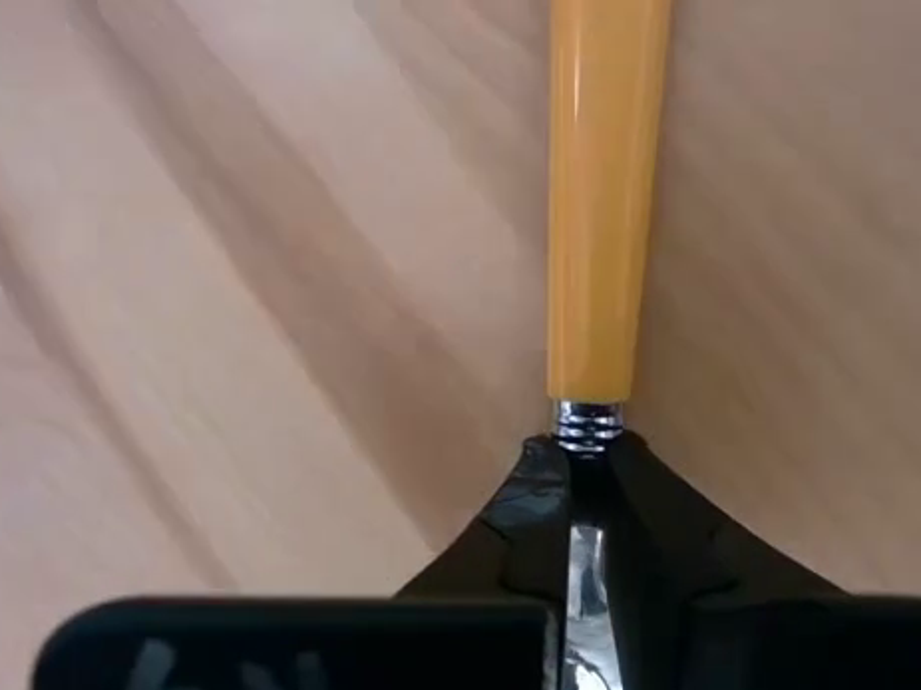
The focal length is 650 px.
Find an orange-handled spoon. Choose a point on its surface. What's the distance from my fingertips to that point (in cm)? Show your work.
Where the fingertips would meet: at (576, 476), depth: about 11.0 cm
Orange-handled spoon: at (609, 199), depth: about 10.1 cm
Ahead = object depth - fingertip depth = 10.1 - 11.0 = -0.9 cm
Right of the fingertips: about 0.4 cm
Down from the fingertips: about -4.5 cm
Straight-line distance = sqrt(ahead^2 + right^2 + down^2) = sqrt((-0.9)^2 + 0.4^2 + (-4.5)^2) = 4.6 cm
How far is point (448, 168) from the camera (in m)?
0.113
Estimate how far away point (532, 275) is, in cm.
11.2
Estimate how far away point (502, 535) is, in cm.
7.1
